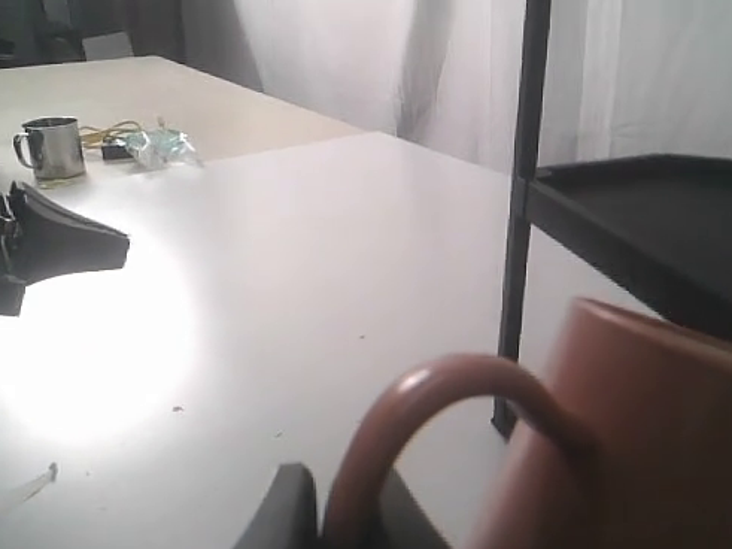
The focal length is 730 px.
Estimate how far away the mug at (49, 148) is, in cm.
112.8
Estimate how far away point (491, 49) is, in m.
1.338
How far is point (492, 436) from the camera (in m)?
0.525
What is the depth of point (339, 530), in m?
0.097
